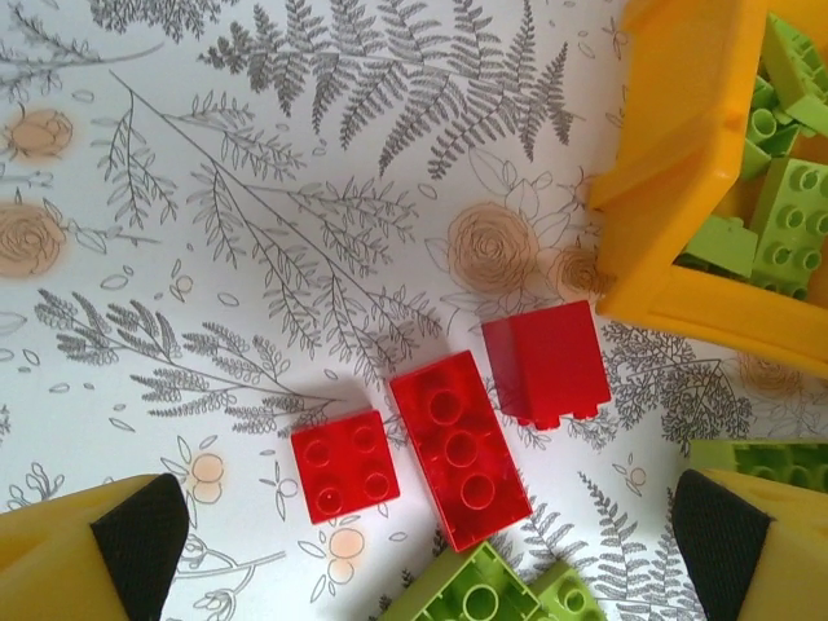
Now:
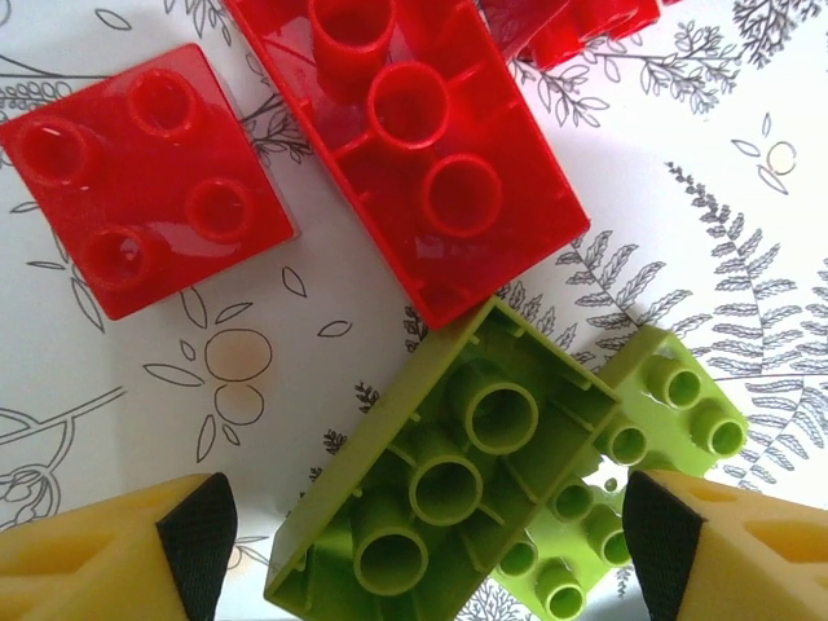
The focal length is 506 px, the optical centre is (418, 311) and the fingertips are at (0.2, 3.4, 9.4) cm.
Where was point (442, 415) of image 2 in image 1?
[448, 595]
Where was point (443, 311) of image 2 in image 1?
[461, 544]
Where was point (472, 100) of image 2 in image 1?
[488, 448]
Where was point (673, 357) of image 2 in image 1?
[572, 581]
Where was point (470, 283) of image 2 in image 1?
[475, 532]
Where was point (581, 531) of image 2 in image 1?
out of view
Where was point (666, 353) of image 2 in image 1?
[569, 578]
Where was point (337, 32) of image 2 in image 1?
[436, 414]
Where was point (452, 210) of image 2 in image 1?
[472, 496]
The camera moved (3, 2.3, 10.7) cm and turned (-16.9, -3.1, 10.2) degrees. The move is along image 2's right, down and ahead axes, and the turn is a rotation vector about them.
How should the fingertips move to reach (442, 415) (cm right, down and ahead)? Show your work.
In image 1: (448, 595)
Lens distortion: small
With the camera's turn undone = (448, 595) rotated by (16.9, 3.1, -10.2) degrees = (504, 413)
Parallax in x = 504 - 442 = 62 px
Pixels from centre = 504 - 418 = 86 px
Depth = (focal length × move right - pixels from centre × move ahead) / parallax = (506 × 3 - 86 × 10.7) / 62 = (1518 - 920.2) / 62 = 597.8 / 62 = 9.6 cm
Right of the camera = (x - centre x) × depth / focal length = (442 - 418) × 9.6 / 506 = 0.5 cm
Down from the camera = (y - centre y) × depth / focal length = (415 - 311) × 9.6 / 506 = 2.0 cm
Offset = (right, down, depth) - fingertips = (0.5, 2.0, 9.6) - (0.2, 3.4, 9.4) = (0.3, -1.4, 0.2) cm
Would the fingertips close on that exact spot? maybe
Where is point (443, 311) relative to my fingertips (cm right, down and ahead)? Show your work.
In image 1: (461, 544)
Lens distortion: small
With the camera's turn undone = (461, 544) rotated by (16.9, 3.1, -10.2) degrees = (509, 370)
Parallax in x = 509 - 443 = 66 px
Pixels from centre = 509 - 418 = 91 px
Depth = (focal length × move right - pixels from centre × move ahead) / parallax = (506 × 3 - 91 × 10.7) / 66 = (1518 - 973.7) / 66 = 544.3 / 66 = 8.2 cm
Right of the camera = (x - centre x) × depth / focal length = (443 - 418) × 8.2 / 506 = 0.4 cm
Down from the camera = (y - centre y) × depth / focal length = (311 - 311) × 8.2 / 506 = 0.0 cm
Offset = (right, down, depth) - fingertips = (0.4, 0.0, 8.2) - (0.2, 3.4, 9.4) = (0.2, -3.4, -1.2) cm
Would the fingertips close on that exact spot? no
